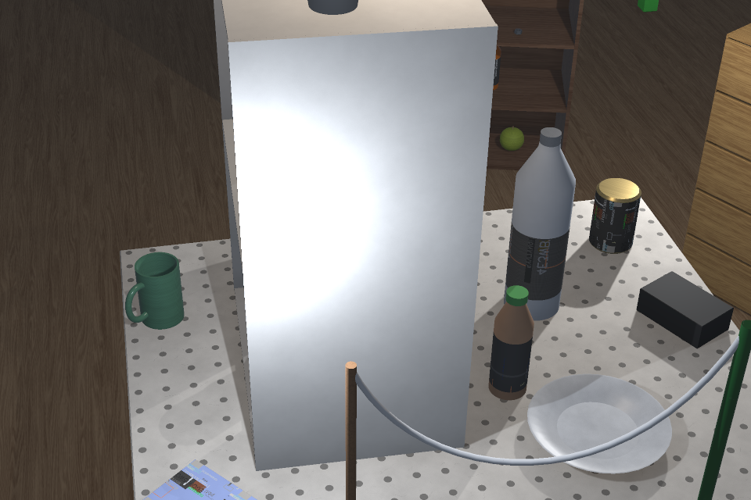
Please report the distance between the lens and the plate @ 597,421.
Looks like 162 cm.
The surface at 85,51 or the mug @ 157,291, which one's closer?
The mug @ 157,291 sits closer.
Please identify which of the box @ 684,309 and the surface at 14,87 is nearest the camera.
Looks like the box @ 684,309.
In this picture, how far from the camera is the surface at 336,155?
It's roughly 128 cm from the lens.
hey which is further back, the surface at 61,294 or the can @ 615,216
It's the surface at 61,294.
